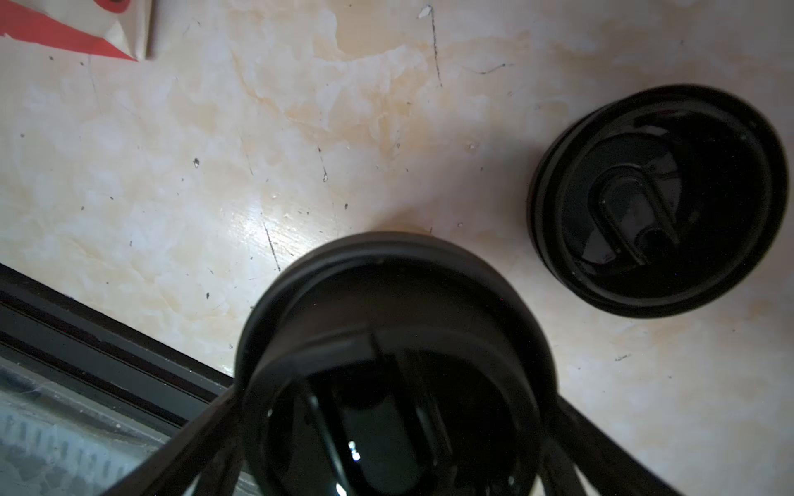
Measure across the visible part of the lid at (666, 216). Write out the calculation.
Real size ≈ 8.9 cm
Edge pixels: (621, 100), (700, 304)
Size in pixels = √((700 - 621)² + (304 - 100)²) = 219 px
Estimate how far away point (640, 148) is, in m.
0.13
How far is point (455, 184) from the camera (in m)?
0.15
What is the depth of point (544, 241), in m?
0.12
